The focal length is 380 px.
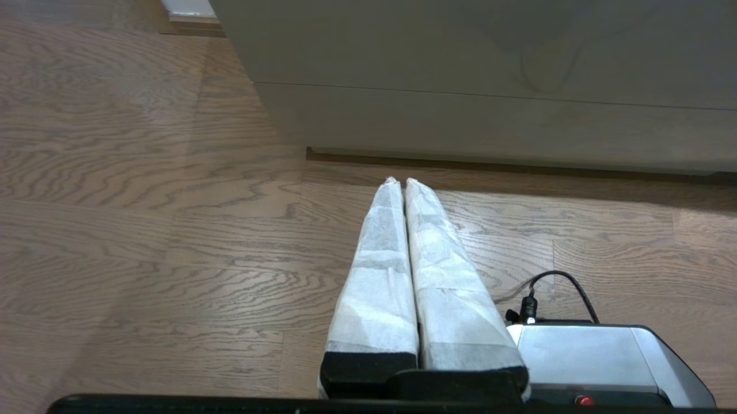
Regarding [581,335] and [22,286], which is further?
[22,286]

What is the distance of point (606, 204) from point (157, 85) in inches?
47.49

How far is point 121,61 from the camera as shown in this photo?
101.9 centimetres

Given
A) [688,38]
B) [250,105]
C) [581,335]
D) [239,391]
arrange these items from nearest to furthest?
[688,38]
[581,335]
[239,391]
[250,105]

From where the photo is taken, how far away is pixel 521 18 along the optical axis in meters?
0.48

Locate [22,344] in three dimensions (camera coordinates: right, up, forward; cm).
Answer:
(-79.3, -30.2, 84.5)

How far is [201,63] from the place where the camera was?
1.02m

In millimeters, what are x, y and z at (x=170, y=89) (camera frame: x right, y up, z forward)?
(-538, 330, 998)

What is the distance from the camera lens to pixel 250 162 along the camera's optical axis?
947 mm

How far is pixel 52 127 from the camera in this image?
971 mm

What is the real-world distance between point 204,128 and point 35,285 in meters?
0.54

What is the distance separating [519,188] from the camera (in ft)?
3.07

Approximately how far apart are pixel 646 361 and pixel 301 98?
0.72 m

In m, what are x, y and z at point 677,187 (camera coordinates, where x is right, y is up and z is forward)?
(0.775, 0.062, 0.940)

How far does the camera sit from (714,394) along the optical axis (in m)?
0.82

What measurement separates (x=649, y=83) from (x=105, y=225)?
1155 mm

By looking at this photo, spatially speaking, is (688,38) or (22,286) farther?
(22,286)

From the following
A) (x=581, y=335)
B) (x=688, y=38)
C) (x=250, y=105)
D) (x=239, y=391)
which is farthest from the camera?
(x=250, y=105)

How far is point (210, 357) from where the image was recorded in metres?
0.83

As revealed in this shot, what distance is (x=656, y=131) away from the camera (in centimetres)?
71.3

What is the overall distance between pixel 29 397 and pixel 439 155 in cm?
106.6

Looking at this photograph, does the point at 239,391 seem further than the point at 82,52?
No

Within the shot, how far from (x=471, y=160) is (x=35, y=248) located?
107.8 centimetres
